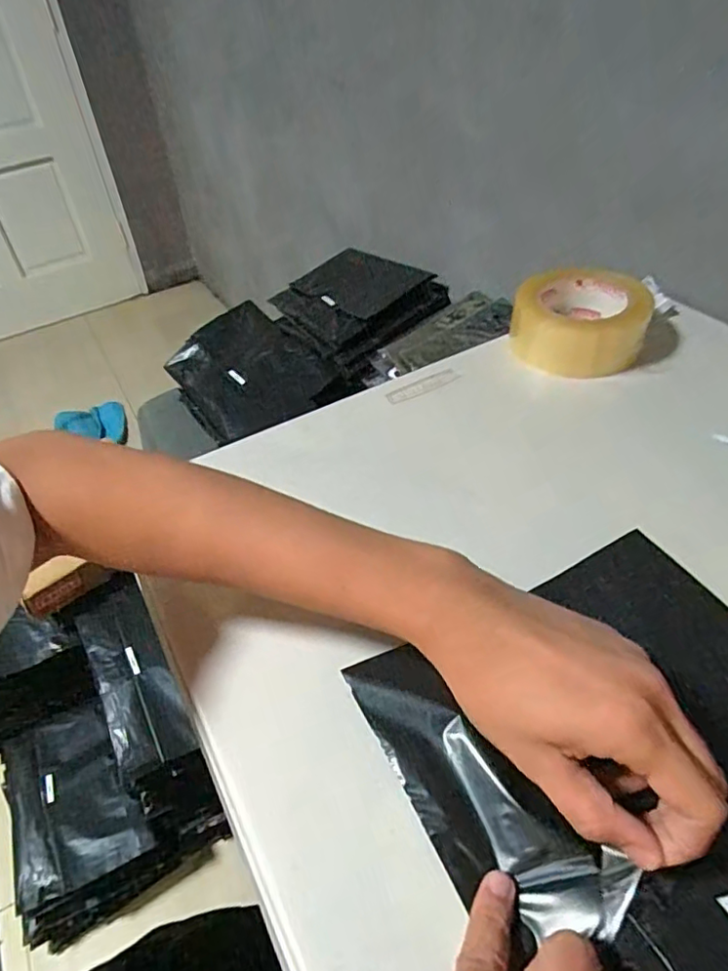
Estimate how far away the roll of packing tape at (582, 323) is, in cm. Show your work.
Edges: (510, 319), (652, 318)
Real size ~ 13.2 cm
Apparent size = sqrt((652 - 510)**2 + (319 - 318)**2) = 142 px
Focal length ~ 580 px
Distance from the camera = focal length * real size / apparent size = 580 * 13.2 / 142 = 53.9 cm
